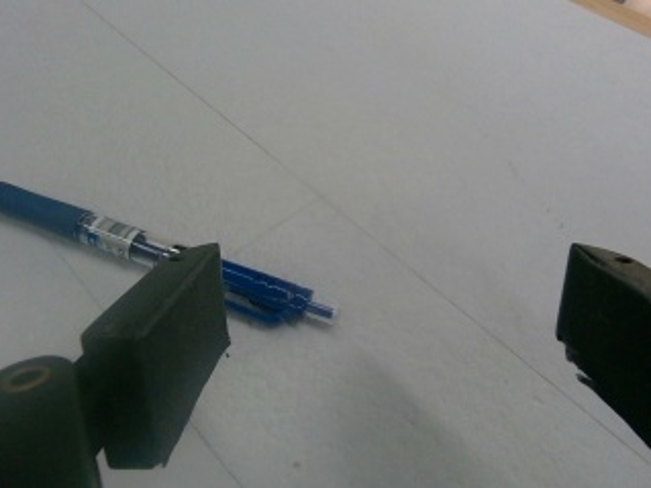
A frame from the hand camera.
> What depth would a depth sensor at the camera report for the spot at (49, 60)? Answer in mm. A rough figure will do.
Approximately 234 millimeters.
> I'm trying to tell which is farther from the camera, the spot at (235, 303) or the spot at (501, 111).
The spot at (501, 111).
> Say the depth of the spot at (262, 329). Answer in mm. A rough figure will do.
Approximately 154 millimeters.
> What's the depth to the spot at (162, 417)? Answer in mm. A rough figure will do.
Approximately 71 millimeters.
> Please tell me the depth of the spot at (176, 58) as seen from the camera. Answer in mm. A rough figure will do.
Approximately 245 millimeters.
